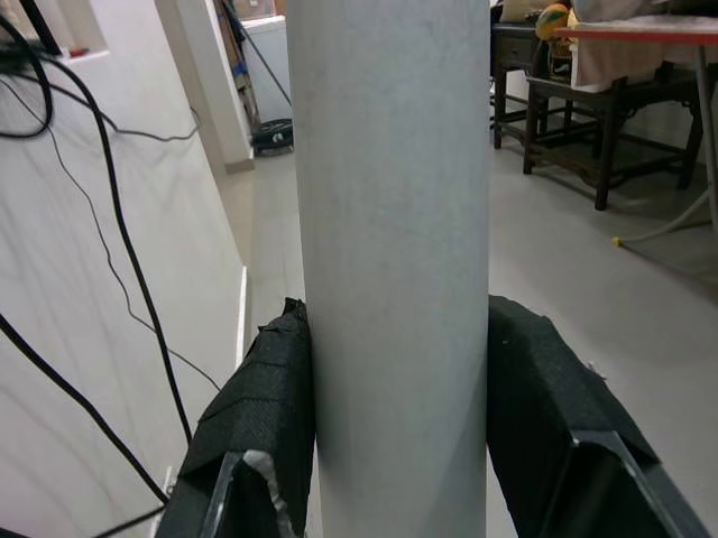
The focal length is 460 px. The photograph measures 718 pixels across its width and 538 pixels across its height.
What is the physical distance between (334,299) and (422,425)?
2.6cm

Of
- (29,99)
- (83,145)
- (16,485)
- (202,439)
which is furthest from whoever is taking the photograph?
(83,145)

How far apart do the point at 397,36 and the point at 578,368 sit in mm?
56

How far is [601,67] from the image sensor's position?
50.96 inches

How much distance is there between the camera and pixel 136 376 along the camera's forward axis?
58.9 centimetres

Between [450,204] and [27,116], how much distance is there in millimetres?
534

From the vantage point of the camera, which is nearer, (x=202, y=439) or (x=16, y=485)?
(x=202, y=439)

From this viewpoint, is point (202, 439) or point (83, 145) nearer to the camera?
point (202, 439)

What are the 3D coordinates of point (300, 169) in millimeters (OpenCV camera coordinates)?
(-12, -17, 81)

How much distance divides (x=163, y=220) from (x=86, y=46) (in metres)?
0.29

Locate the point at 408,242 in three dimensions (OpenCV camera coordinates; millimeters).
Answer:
(7, -3, 72)

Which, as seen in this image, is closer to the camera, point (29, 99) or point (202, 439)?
point (202, 439)

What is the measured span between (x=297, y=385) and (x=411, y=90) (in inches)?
2.00

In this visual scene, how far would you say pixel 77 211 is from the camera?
1.711 feet

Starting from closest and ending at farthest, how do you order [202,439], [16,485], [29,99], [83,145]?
[202,439] → [16,485] → [29,99] → [83,145]

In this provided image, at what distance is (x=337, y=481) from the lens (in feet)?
0.29

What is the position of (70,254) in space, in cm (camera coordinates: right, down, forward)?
(-32.4, -1.0, 49.2)

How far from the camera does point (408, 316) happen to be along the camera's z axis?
0.07 m

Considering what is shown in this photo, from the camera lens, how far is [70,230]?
0.50 meters

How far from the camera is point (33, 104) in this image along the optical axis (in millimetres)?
462

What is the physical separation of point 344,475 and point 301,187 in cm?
5.4

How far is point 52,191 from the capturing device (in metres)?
0.48

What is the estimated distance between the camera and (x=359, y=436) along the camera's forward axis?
0.08m
